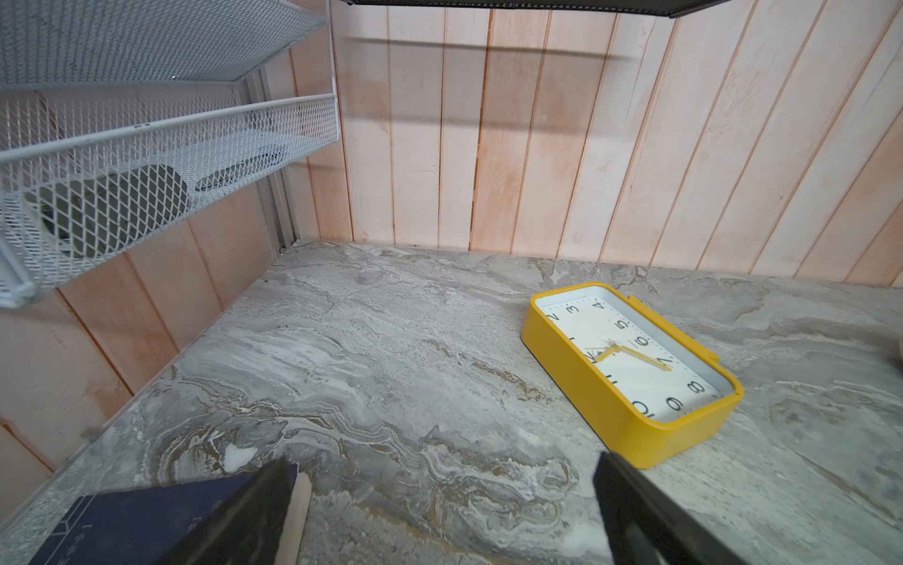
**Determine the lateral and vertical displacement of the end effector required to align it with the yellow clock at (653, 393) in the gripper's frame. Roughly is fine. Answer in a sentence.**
The alignment correction needed for the yellow clock at (653, 393) in the gripper's own frame is 0.15 meters right and 0.08 meters down.

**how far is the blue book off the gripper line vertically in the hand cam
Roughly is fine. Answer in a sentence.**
Viewed through the wrist-mounted camera, the blue book is displaced vertically from the gripper's boresight by 0.10 meters down.

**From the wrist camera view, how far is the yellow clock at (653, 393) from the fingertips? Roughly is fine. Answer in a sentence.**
The distance from the fingertips to the yellow clock is 0.20 meters.

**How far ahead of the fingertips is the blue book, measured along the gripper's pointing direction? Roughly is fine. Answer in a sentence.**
Along where the gripper points, the separation between its tips and the blue book is 0.04 meters.

